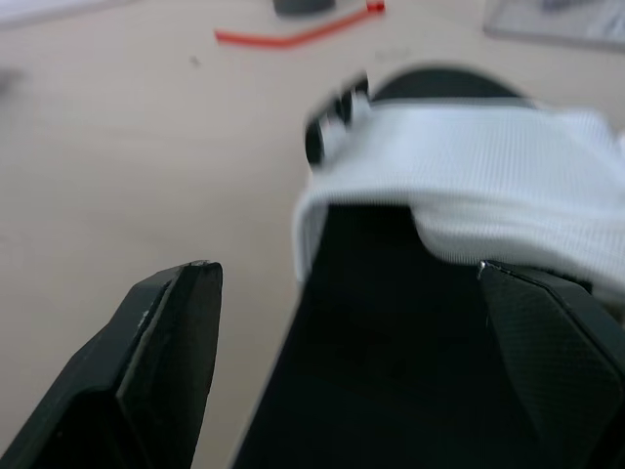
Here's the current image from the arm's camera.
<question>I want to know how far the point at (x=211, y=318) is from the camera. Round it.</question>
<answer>9 cm</answer>
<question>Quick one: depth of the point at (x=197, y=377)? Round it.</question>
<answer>7 cm</answer>
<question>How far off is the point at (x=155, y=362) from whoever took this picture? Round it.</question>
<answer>6 cm</answer>
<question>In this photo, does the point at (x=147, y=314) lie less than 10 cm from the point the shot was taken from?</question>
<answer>Yes</answer>
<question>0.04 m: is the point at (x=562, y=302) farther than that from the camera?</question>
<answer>Yes</answer>
